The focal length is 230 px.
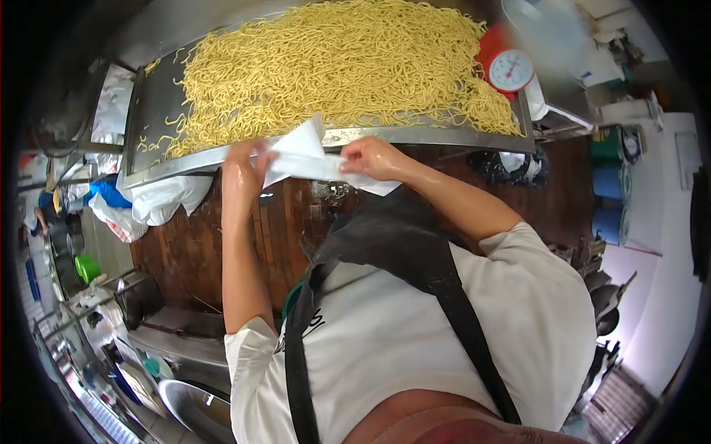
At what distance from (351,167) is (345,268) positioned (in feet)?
0.638

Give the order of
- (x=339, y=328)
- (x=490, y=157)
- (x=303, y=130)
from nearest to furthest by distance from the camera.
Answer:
(x=339, y=328) < (x=303, y=130) < (x=490, y=157)

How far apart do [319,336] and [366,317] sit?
0.055 m

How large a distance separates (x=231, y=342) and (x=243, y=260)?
0.144 metres

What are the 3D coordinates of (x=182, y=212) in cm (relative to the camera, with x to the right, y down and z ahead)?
(-142.2, -9.7, 141.0)

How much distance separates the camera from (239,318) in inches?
13.12

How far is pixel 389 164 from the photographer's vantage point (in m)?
0.368

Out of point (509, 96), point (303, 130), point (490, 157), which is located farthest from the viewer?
point (490, 157)

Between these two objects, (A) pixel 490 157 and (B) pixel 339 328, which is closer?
(B) pixel 339 328

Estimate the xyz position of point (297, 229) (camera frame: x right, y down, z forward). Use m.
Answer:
(-0.419, 0.031, 1.473)

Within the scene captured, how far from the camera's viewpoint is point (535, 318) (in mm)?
139

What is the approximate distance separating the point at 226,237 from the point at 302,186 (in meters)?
1.225

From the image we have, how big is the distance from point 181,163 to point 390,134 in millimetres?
728

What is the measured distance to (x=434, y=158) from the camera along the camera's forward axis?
149.7cm

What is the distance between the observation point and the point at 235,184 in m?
0.317

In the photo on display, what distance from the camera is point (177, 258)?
1.464m

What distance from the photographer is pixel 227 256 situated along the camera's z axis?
1.092 ft

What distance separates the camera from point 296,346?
0.718ft

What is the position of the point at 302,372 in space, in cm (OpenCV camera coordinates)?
(-5.8, 14.8, 18.9)

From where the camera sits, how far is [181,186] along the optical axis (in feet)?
3.645

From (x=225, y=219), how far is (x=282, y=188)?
3.995ft

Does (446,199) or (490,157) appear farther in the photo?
(490,157)

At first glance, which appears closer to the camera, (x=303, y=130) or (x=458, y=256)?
(x=458, y=256)
